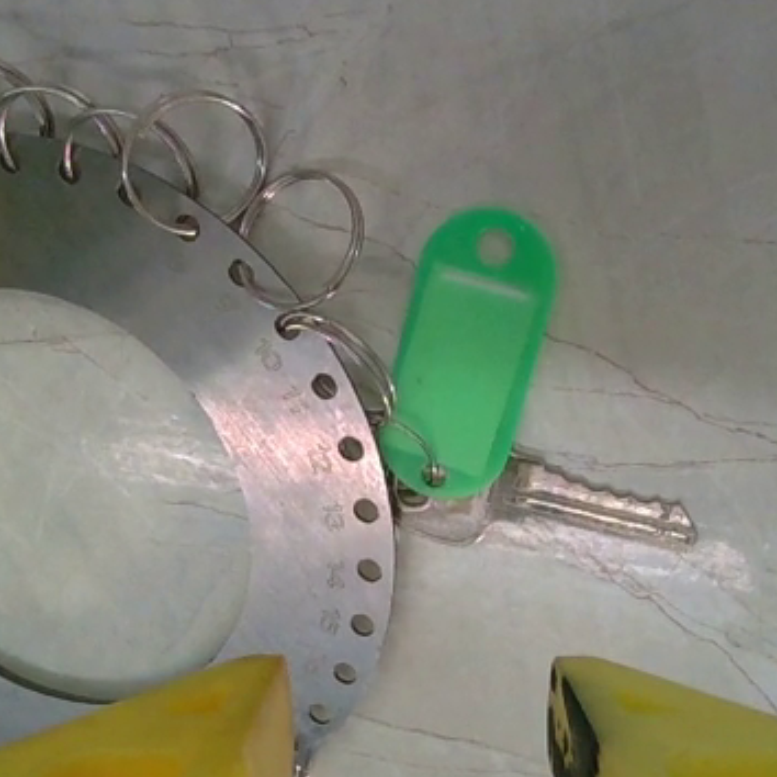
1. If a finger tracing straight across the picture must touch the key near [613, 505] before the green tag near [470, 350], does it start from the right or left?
right
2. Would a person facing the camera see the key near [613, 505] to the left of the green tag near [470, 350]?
yes
